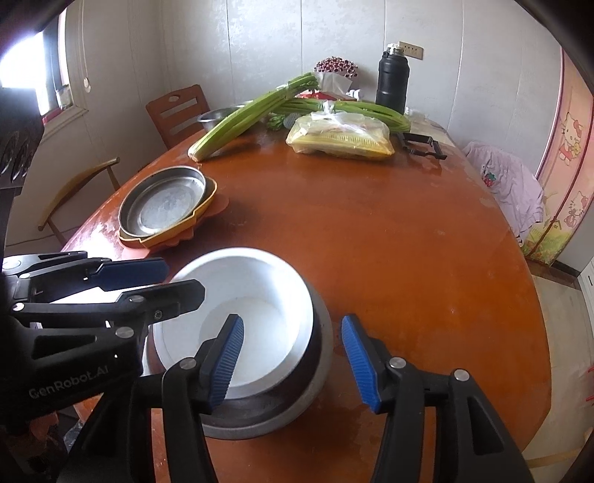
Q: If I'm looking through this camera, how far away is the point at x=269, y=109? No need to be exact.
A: ~18 inches
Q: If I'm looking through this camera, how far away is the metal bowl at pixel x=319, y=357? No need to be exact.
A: ~5 inches
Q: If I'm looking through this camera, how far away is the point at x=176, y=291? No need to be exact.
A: ~4 inches
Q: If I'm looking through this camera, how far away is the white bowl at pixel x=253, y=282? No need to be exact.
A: ~7 inches
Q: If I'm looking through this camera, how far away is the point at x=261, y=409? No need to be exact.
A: ~5 inches
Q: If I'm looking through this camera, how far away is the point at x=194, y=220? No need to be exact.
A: ~9 inches
